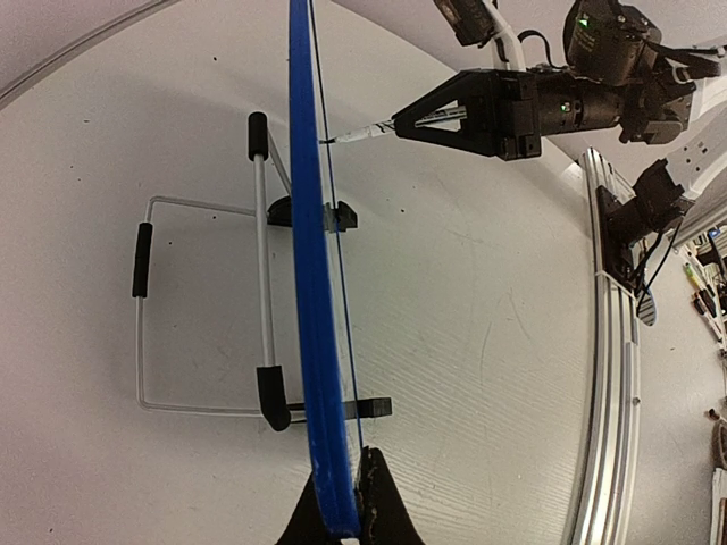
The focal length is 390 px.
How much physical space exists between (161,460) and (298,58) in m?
0.238

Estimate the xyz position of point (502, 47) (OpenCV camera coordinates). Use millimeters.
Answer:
(116, -170, 253)

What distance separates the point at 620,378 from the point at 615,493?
5.65 inches

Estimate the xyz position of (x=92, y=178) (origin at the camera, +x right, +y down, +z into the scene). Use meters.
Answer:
(-0.219, -0.073, 0.268)

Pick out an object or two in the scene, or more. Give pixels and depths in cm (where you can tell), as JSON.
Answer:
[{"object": "board", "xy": [307, 284], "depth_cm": 6.1}, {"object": "wire stand", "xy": [142, 329]}]

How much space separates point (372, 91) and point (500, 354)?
0.347 meters

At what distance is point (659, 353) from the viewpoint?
0.450 meters

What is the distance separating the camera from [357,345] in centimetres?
29.4

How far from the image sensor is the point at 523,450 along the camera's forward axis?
11.98 inches

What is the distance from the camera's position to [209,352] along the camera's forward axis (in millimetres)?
249

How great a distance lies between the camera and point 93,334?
22.1 cm

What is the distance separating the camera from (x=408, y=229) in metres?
0.369

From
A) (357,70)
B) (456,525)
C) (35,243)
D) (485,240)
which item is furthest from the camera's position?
(357,70)

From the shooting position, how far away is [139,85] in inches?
12.99

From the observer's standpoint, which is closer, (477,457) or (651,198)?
(477,457)

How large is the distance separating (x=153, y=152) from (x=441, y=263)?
286 mm

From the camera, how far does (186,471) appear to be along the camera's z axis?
0.679ft

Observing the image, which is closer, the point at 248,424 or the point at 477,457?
the point at 248,424
